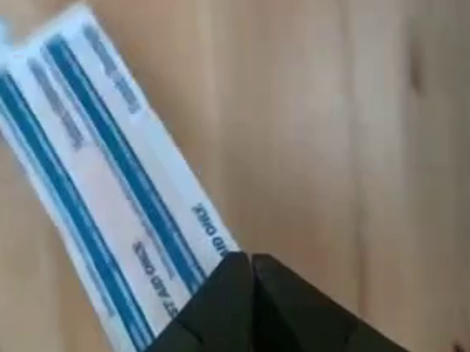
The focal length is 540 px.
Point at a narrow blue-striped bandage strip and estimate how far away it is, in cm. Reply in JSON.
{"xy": [85, 164], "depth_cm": 13.6}
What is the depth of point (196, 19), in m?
0.135
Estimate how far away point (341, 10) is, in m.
0.135
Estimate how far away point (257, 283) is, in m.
0.090
